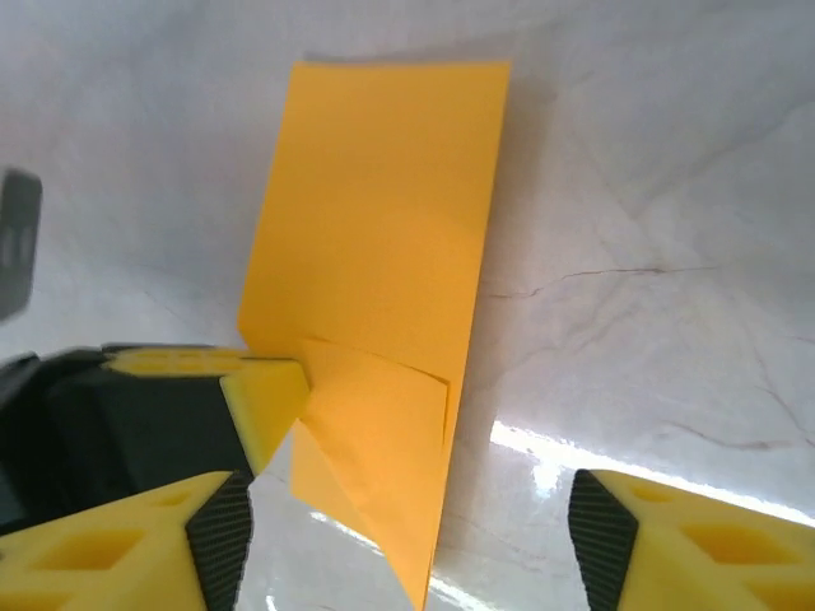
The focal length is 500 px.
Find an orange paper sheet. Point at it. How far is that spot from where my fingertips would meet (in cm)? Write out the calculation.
Where the fingertips would meet: at (409, 496), depth ≈ 9.3 cm
Orange paper sheet: at (366, 261), depth ≈ 18.4 cm
Forward = object depth - fingertip depth = 18.4 - 9.3 = 9.1 cm
Right of the fingertips ≈ -1.4 cm
Down from the fingertips ≈ -5.2 cm
Distance = √(forward² + right² + down²) = √(9.1² + (-1.4)² + (-5.2)²) = 10.6 cm
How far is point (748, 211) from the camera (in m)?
0.126
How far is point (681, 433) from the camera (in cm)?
14.4
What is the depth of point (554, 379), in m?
0.162
